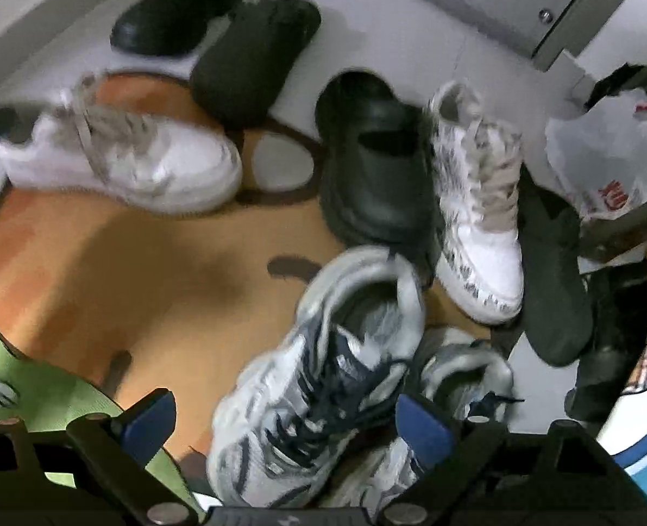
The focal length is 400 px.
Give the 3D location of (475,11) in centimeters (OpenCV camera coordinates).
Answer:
(30.7, -50.3, 65.0)

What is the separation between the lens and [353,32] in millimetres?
577

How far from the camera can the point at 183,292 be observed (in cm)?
37.4

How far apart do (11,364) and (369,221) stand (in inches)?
15.06

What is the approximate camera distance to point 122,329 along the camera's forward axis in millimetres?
348

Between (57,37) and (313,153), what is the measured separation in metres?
0.47

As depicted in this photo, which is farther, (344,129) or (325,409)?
(344,129)

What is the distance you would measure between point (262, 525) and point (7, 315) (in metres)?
0.42

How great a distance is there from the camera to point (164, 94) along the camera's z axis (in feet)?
1.50

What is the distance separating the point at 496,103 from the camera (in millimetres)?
586

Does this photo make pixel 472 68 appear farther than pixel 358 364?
Yes

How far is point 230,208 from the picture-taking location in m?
0.42

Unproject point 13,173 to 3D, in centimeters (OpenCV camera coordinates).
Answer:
(-33.4, -10.9, 34.0)

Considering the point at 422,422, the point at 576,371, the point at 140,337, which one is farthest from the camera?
the point at 576,371

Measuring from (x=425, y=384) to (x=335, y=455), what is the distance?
0.09 meters

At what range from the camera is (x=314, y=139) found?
473 mm

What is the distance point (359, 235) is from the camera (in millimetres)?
381

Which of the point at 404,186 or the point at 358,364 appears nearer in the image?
the point at 358,364

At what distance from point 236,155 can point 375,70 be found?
0.29m

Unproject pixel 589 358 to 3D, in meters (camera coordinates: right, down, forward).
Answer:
(0.332, 0.108, 0.412)

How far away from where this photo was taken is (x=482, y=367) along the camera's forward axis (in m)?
0.30

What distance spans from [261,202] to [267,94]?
5.23 inches

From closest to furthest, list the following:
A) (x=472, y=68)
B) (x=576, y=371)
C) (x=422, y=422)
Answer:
1. (x=422, y=422)
2. (x=576, y=371)
3. (x=472, y=68)
